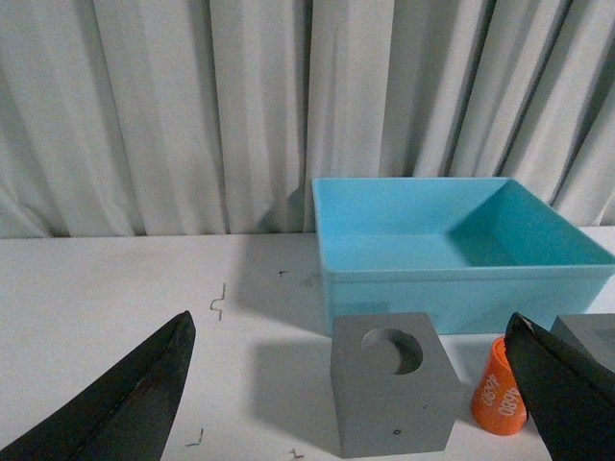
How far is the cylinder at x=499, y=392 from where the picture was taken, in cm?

31.5 cm or so.

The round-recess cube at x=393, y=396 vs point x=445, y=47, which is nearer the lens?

It's the round-recess cube at x=393, y=396.

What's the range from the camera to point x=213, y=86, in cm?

Depth: 50.4 cm.

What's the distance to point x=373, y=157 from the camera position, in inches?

22.2 in from the camera.

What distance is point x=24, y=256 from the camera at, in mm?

573 mm, roughly.

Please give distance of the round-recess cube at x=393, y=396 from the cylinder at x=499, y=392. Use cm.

I get 10.3 cm.

